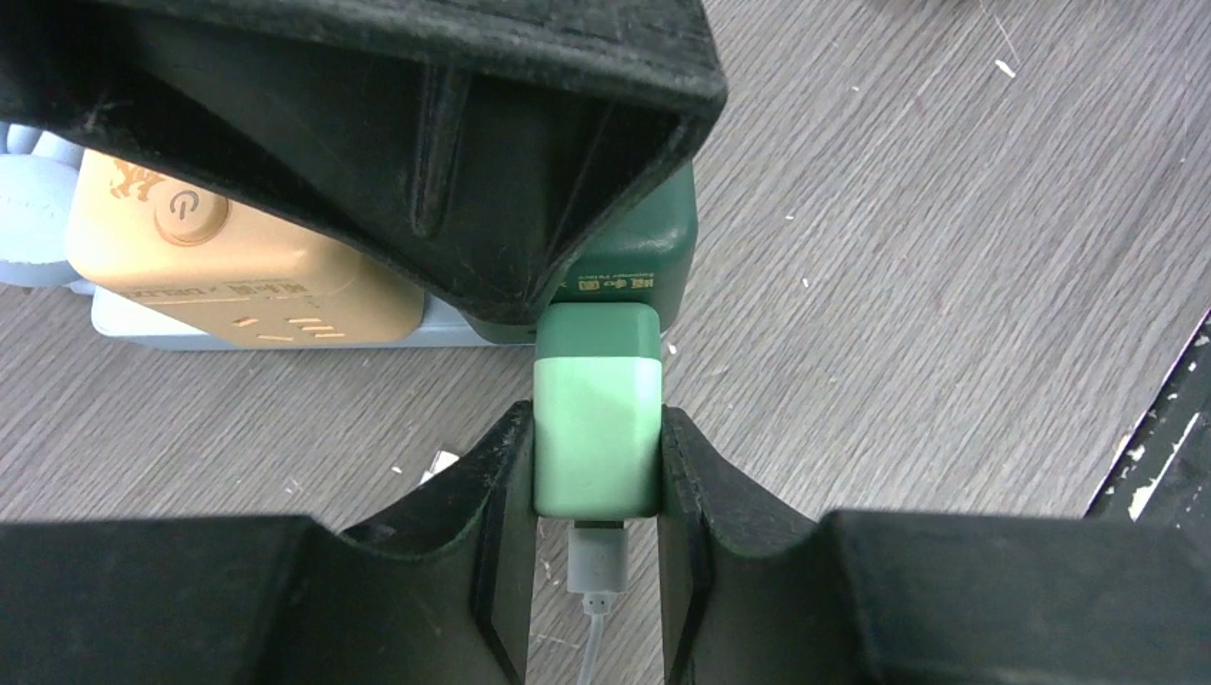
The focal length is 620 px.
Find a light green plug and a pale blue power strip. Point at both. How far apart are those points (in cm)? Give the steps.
Light green plug: pixel (599, 370), depth ≈ 12.7 cm
Pale blue power strip: pixel (39, 157), depth ≈ 17.3 cm
Offset in the image plane ≈ 16.9 cm
Depth offset = 17.3 − 12.7 = 4.6 cm
Total distance = √(offset in the image plane² + depth offset²) = √(16.9² + 4.6²) = 17.5 cm
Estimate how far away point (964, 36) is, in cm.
22.3
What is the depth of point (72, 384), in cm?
20.3
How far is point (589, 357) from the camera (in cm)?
12.7
